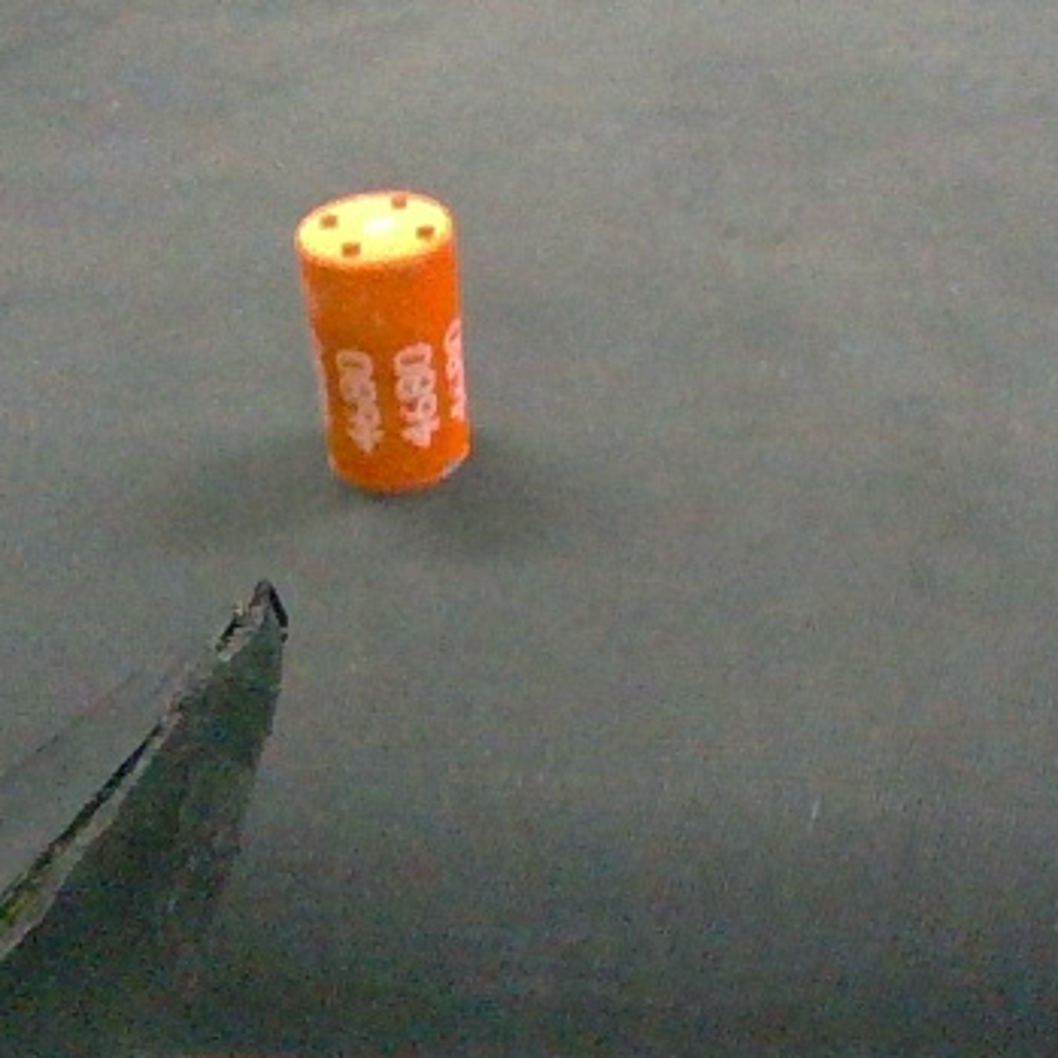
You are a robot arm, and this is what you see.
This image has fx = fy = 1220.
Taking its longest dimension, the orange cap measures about 92 mm.
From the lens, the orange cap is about 347 mm away.
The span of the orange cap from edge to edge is 42 mm.
